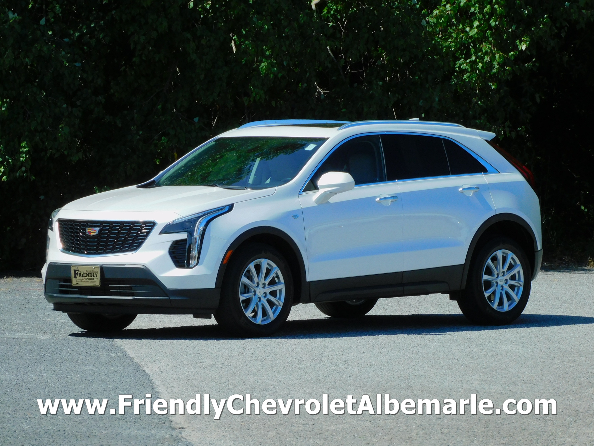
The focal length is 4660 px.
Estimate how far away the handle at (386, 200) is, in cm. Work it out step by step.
Edge pixels: (375, 200), (397, 199)
Real span ~ 17.3 cm
Span in the image = sqrt((397 - 375)**2 + (200 - 199)**2) = 22 px
Depth = focal length * real span / span in the image = 4660 * 17.3 / 22 = 3664.5 cm
